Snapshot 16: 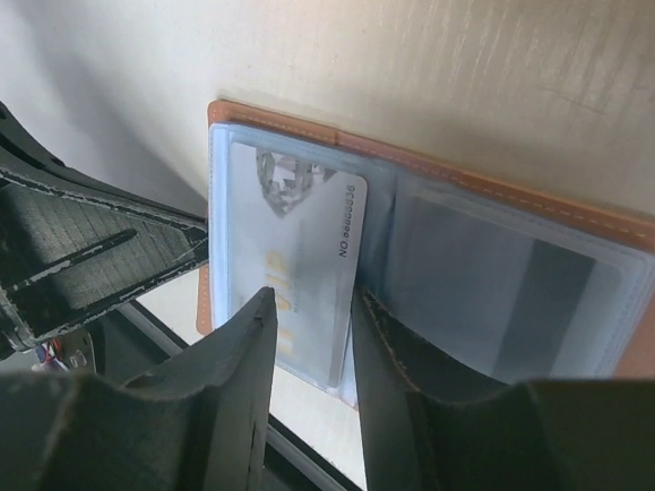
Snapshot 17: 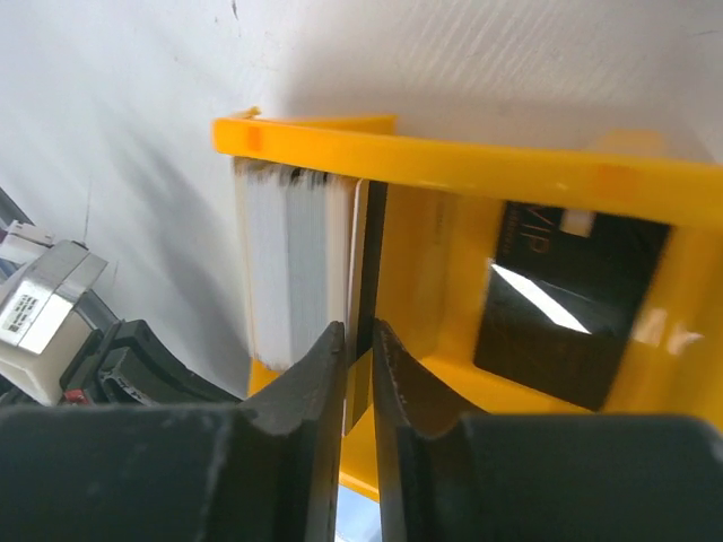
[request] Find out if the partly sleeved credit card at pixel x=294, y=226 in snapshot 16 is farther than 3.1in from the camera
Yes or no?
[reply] Yes.
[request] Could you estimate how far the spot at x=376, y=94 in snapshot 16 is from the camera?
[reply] Around 4.9in.
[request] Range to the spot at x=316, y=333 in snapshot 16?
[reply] Around 6.5in.
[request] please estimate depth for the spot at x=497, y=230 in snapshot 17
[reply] Around 6.4in.
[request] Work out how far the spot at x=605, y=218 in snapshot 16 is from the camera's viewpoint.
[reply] Around 4.0in.
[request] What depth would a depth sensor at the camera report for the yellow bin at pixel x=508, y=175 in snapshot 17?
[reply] Around 3.4in.
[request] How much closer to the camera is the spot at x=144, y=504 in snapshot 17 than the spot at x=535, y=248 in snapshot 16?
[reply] 3.2in.
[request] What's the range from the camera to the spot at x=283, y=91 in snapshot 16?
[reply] Around 5.7in.
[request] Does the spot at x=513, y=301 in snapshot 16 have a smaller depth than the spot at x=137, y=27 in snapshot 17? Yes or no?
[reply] Yes.
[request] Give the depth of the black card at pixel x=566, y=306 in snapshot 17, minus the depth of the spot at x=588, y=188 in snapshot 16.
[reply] 2.2in.
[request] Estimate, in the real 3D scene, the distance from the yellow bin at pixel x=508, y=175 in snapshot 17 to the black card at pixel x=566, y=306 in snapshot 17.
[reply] Around 3.5in.
